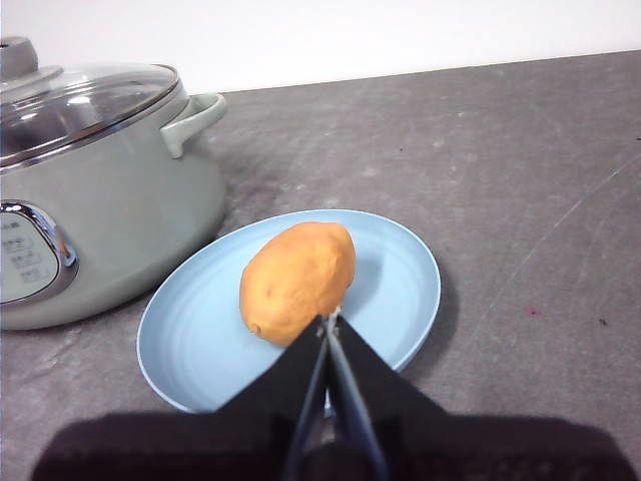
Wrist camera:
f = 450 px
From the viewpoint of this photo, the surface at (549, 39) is 26 in away.
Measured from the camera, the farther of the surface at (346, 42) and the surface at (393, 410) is the surface at (346, 42).
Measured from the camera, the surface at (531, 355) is 10 in away.
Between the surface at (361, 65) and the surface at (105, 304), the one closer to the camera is the surface at (105, 304).
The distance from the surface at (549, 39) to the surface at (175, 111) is 22 in.
